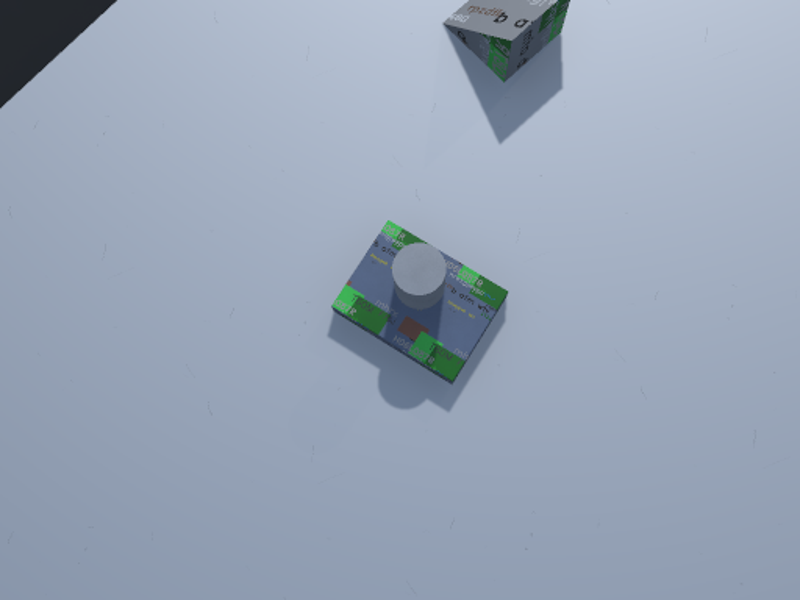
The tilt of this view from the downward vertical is 13 deg.
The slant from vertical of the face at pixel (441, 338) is 90 deg.
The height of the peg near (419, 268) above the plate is 4.7 cm.
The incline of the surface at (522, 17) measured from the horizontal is 41 deg.
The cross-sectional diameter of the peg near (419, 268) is 3.8 cm.
